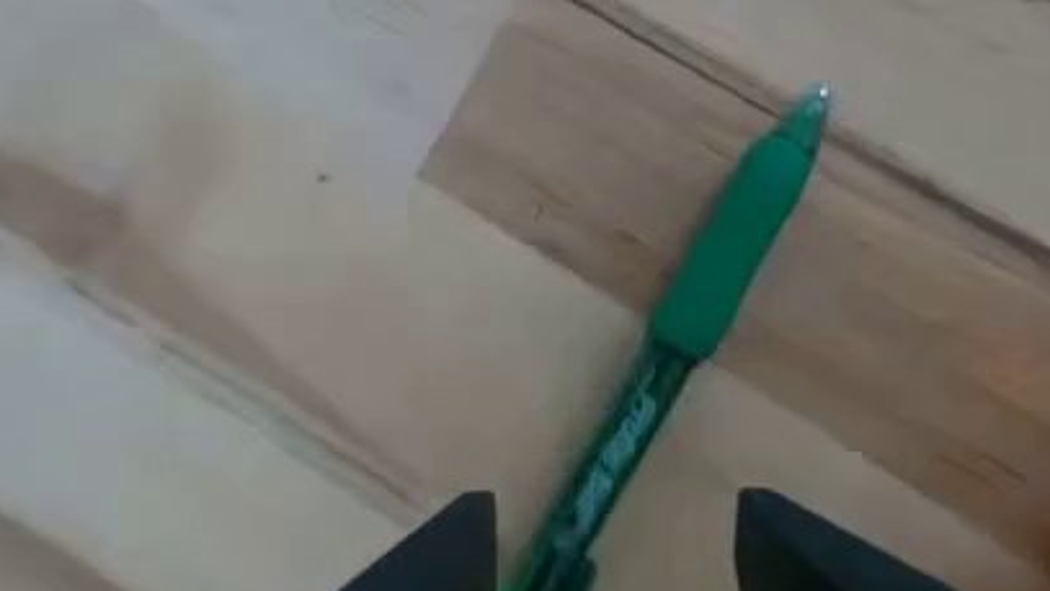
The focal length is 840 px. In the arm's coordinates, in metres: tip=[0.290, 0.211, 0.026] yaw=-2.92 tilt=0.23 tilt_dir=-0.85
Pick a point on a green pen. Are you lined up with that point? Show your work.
Green pen: at (674, 380)
Spot straight below the gripper: (631, 463)
Gap right in the picture ≈ 0.007 m
Gap up in the picture ≈ 0.014 m
Picture right, in the arm's axes = (cos(yaw), sin(yaw)) = (cos(-2.92), sin(-2.92)) = (-0.976, -0.220)
Picture up, in the arm's axes = (-sin(yaw), cos(yaw)) = (0.220, -0.976)
Move = gap right · picture right + gap up · picture up = 0.007 · (-0.976, -0.220) + 0.014 · (0.220, -0.976) = (-0.004, -0.015) m
Goal = tip + move = (0.290, 0.211) + (-0.004, -0.015) = (0.286, 0.196) m
Distance to move = √((-0.004)² + (-0.015)²) = 0.016 m
Lined up (within 0.02 m)? 0.016 < 0.02, so yes
